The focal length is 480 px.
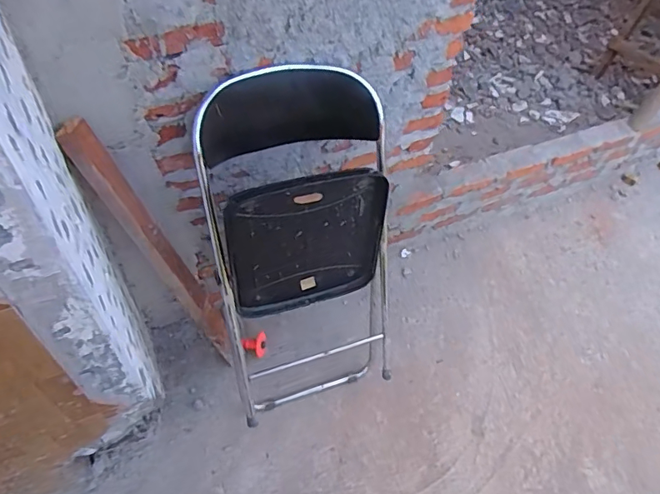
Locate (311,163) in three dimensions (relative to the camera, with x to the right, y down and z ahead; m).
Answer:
(-0.049, -0.220, 1.262)

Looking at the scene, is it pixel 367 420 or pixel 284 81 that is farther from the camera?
pixel 367 420

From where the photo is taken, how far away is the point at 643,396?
155.2cm

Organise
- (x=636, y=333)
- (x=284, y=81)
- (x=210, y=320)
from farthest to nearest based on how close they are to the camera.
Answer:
(x=636, y=333) → (x=210, y=320) → (x=284, y=81)

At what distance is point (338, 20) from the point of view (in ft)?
3.235

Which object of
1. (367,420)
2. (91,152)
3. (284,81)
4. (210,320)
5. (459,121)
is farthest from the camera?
(459,121)

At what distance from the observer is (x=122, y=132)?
3.058 feet

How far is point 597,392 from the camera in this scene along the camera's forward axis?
1556mm

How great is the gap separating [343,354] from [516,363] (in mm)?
593

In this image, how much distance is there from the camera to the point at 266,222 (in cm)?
102.5

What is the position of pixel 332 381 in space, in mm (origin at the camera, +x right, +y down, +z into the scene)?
(6, 416, 1476)

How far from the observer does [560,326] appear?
5.607ft

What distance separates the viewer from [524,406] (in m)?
1.512

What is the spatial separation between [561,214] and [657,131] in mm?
532

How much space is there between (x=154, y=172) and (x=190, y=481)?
81.7 cm

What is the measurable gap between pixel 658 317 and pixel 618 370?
303mm

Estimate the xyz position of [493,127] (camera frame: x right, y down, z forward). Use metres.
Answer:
(0.805, -0.586, 2.355)

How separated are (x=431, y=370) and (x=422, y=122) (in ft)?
2.587

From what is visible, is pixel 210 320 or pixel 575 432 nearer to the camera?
pixel 210 320

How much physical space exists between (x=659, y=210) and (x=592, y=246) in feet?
1.329

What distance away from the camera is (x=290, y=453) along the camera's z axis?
1355 mm

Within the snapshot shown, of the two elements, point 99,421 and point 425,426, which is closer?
point 99,421

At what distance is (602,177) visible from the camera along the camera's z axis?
6.860 feet
